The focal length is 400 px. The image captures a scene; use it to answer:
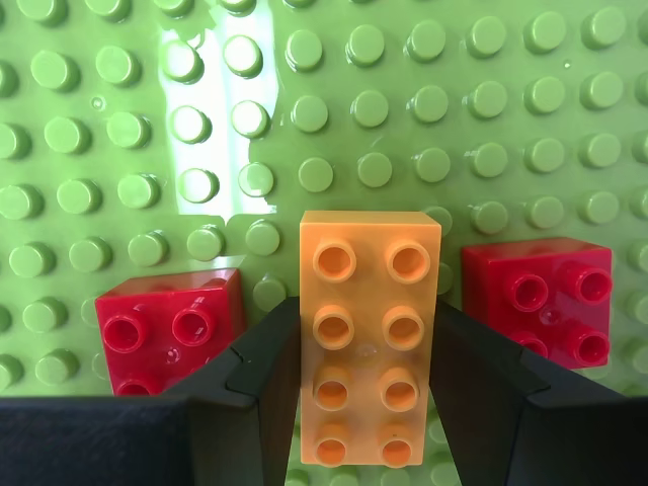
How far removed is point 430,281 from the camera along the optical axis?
9.4cm

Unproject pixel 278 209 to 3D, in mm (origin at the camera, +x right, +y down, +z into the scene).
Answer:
(-14, -10, 112)

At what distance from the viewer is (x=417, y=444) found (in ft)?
0.338

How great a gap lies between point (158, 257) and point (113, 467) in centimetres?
8.1

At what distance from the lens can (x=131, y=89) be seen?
0.105 meters

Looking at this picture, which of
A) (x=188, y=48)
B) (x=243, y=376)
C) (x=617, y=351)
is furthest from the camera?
(x=617, y=351)

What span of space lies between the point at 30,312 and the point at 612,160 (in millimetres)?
169

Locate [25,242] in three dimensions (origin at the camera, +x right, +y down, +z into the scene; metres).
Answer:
(-0.085, 0.000, 0.110)

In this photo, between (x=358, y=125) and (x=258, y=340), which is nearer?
(x=258, y=340)

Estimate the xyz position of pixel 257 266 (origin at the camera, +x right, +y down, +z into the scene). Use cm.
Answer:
(-2.1, 0.7, 11.5)

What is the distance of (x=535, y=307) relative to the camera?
0.097 m

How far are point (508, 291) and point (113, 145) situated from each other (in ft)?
0.359

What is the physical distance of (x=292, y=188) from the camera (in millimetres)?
111

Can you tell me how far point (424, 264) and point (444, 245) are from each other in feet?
0.093

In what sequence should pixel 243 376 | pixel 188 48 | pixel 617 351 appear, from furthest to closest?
pixel 617 351 → pixel 188 48 → pixel 243 376

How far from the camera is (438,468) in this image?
0.424ft

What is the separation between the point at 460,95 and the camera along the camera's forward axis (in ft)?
0.358

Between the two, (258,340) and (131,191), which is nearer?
(258,340)

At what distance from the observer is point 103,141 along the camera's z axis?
0.350 feet

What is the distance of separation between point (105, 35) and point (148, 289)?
66mm

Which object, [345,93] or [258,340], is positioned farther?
[345,93]

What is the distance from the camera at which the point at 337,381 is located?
9.5cm

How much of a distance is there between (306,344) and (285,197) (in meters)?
0.041
